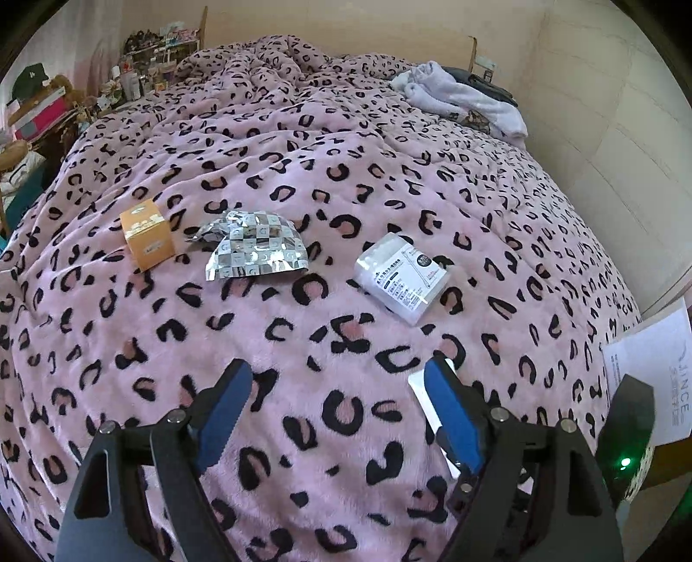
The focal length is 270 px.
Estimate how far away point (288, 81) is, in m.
0.603
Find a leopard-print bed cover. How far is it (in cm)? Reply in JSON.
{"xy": [330, 469], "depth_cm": 17.2}
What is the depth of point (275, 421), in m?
0.186
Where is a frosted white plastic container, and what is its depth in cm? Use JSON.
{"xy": [397, 274], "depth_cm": 23.9}
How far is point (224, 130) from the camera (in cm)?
44.1
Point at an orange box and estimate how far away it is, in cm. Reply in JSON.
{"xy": [147, 231], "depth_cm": 20.9}
